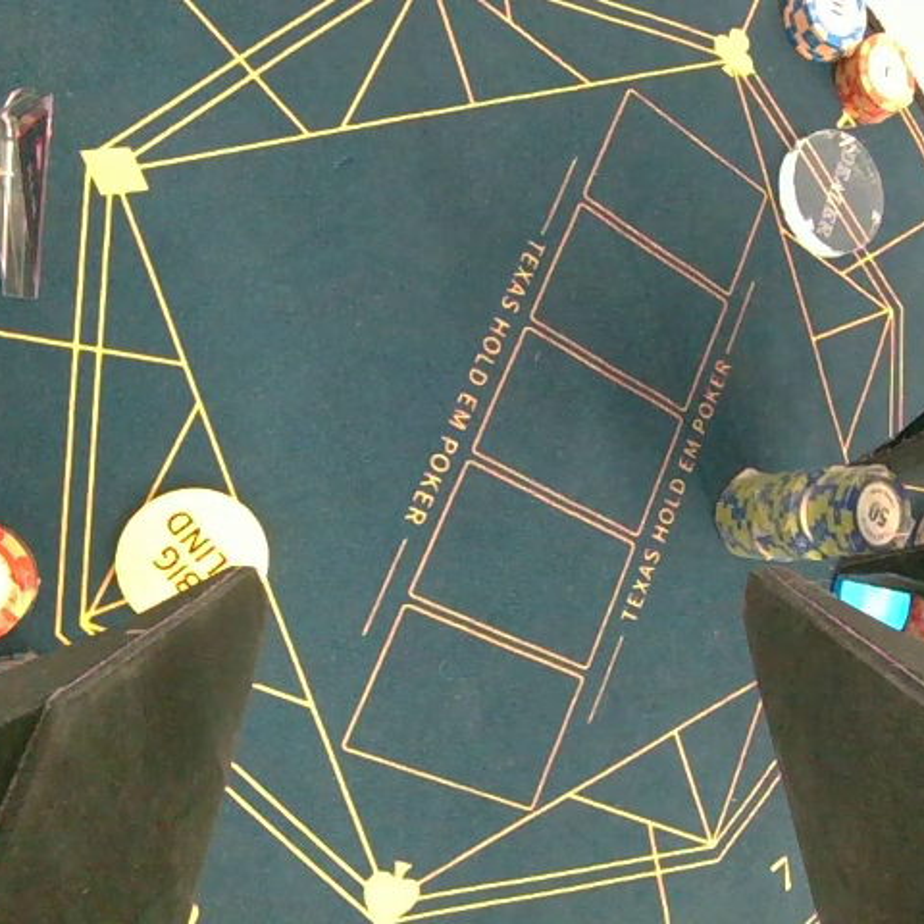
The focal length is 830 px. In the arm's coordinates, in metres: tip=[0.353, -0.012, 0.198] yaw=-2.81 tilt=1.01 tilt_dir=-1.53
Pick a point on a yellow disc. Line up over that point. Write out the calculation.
Yellow disc: at (195, 534)
Going straight down, the gripper lands at: (315, 551)
Offset right in the image ≈ -0.043 m
Offset up in the image ≈ 0.006 m
Image right, in the arm's axes = (cos(yaw), sin(yaw)) = (cos(-2.81), sin(-2.81)) = (-0.946, -0.326)
Image up, in the arm's axes = (-sin(yaw), cos(yaw)) = (0.326, -0.946)
Move = offset right × image right + offset up × image up = -0.043 × (-0.946, -0.326) + 0.006 × (0.326, -0.946) = (0.043, 0.008) m
Goal = tip + move = (0.353, -0.012) + (0.043, 0.008) = (0.396, -0.004) m
Length of the move = √(0.043² + 0.008²) = 0.044 m
Lined up before moving (within 0.02 m)? 0.044 ≥ 0.02, so no
